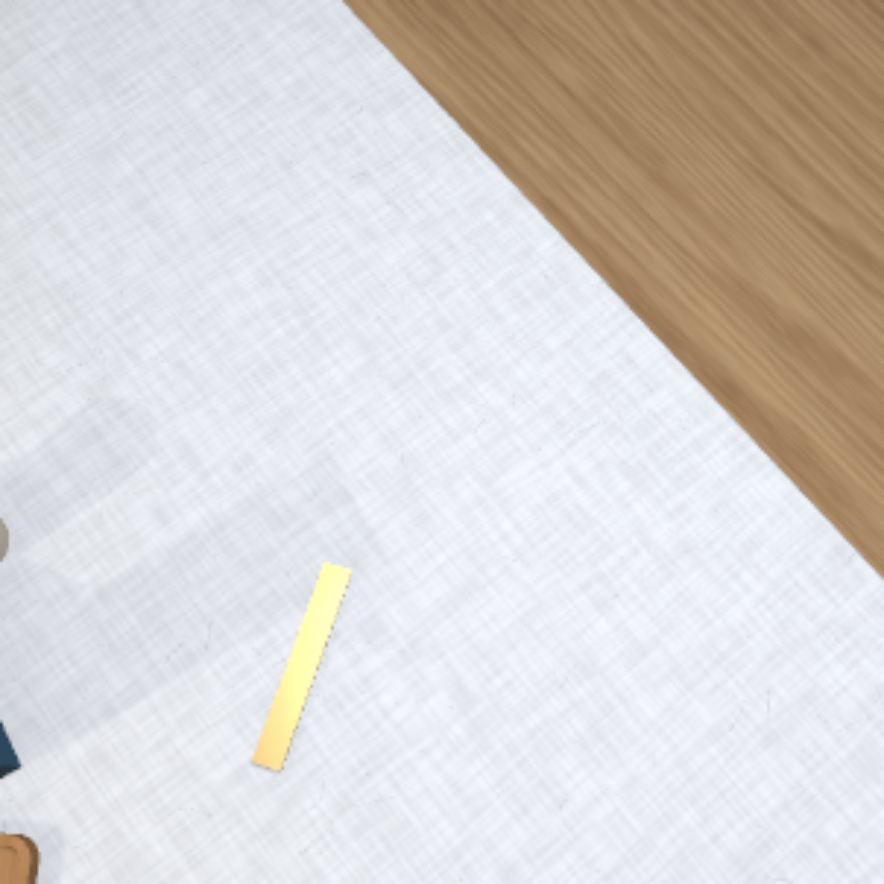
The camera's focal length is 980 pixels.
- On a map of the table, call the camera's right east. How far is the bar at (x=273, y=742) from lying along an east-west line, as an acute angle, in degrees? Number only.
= 72
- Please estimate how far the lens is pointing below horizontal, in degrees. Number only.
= 69
